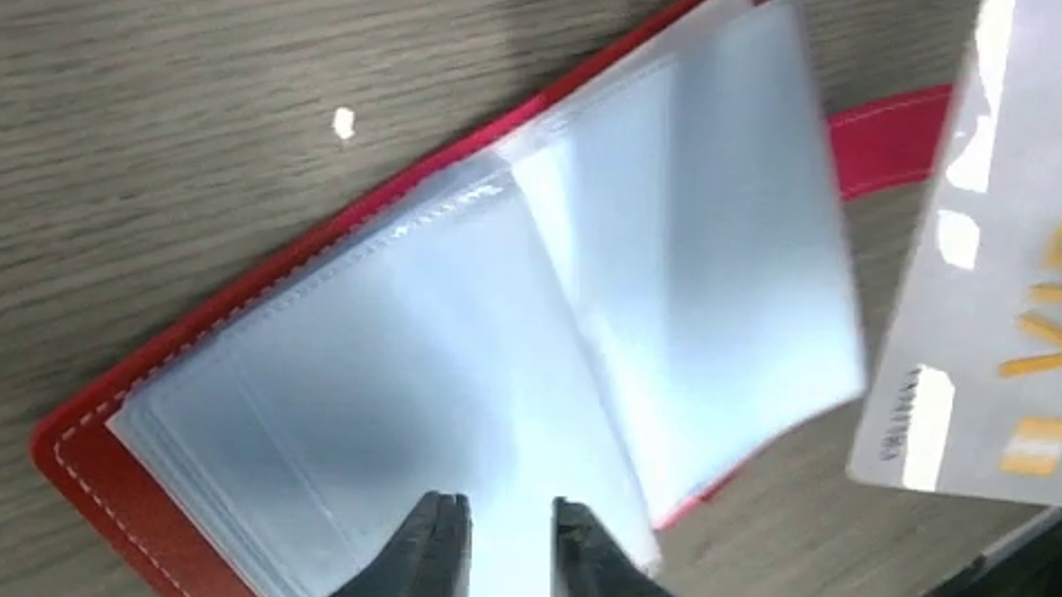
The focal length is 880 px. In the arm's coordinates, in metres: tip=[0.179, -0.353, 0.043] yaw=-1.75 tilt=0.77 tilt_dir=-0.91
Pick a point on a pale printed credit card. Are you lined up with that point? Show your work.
Pale printed credit card: pixel (1018, 390)
Going straight down, the gripper lands at: (456, 485)
Offset right in the picture ~ 0.059 m
Offset up in the picture ~ 0.027 m
Picture right, in the arm's axes = (cos(yaw), sin(yaw)) = (cos(-1.75), sin(-1.75)) = (-0.178, -0.984)
Picture up, in the arm's axes = (-sin(yaw), cos(yaw)) = (0.984, -0.178)
Move = offset right * picture right + offset up * picture up = 0.059 * (-0.178, -0.984) + 0.027 * (0.984, -0.178) = (0.016, -0.063) m
New position = tip + move = (0.179, -0.353) + (0.016, -0.063) = (0.195, -0.416) m
Distance to move = sqrt(0.016**2 + (-0.063)**2) = 0.065 m
Lined up (within 0.02 m)? 0.065 >= 0.02, so no
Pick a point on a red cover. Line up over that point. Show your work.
Red cover: pixel (884, 139)
Going straight down, the gripper lands at: (456, 485)
Offset right in the picture ~ 0.117 m
Offset up in the picture ~ 0.060 m
Picture right, in the arm's axes = (cos(yaw), sin(yaw)) = (cos(-1.75), sin(-1.75)) = (-0.178, -0.984)
Picture up, in the arm's axes = (-sin(yaw), cos(yaw)) = (0.984, -0.178)
Move = offset right * picture right + offset up * picture up = 0.117 * (-0.178, -0.984) + 0.060 * (0.984, -0.178) = (0.038, -0.126) m
New position = tip + move = (0.179, -0.353) + (0.038, -0.126) = (0.217, -0.479) m
Distance to move = sqrt(0.038**2 + (-0.126)**2) = 0.132 m
Lined up before moving (within 0.02 m)? 0.132 >= 0.02, so no
